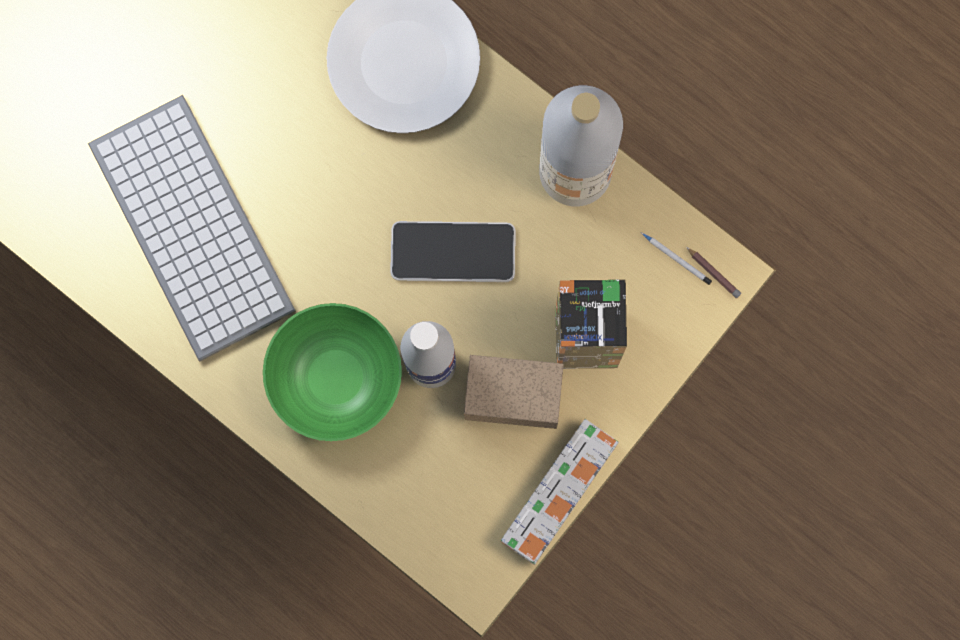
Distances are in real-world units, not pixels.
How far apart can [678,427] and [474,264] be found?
2.657 feet

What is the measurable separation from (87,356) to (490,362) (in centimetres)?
102.7

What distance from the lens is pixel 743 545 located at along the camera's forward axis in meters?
3.17

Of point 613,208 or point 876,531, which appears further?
point 876,531

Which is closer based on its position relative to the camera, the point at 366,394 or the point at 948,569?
the point at 366,394

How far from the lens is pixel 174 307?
2.48 metres

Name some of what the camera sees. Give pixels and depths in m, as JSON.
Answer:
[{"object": "phone", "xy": [453, 251], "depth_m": 2.488}, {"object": "box", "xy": [591, 323], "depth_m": 2.284}]

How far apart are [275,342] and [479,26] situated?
102.0cm

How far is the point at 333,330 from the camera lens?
2.47 metres

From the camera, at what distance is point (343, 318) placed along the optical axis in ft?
8.06

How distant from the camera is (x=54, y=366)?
10.562 ft

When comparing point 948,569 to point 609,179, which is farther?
point 948,569

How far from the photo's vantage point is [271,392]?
7.974ft

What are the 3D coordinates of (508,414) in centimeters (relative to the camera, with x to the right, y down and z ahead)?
(3.3, 10.9, 239.5)

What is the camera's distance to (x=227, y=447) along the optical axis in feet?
10.49

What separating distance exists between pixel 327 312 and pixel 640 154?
3.128 ft

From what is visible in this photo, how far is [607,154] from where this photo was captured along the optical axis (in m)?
2.27

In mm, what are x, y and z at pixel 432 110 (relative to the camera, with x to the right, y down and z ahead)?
(-58, -254, 2509)
